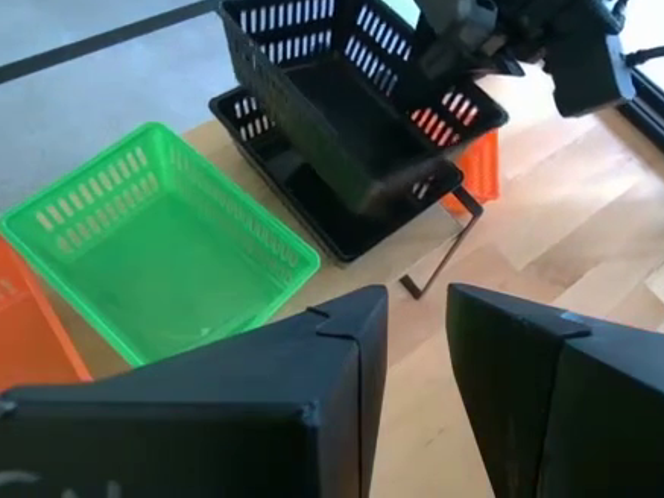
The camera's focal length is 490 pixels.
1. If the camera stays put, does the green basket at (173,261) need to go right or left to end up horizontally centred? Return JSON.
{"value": "right"}
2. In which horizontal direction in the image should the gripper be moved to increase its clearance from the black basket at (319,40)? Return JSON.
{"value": "right"}
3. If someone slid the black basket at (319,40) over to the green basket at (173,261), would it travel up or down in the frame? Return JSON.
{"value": "down"}
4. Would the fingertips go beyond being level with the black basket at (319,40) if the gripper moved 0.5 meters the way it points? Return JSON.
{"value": true}
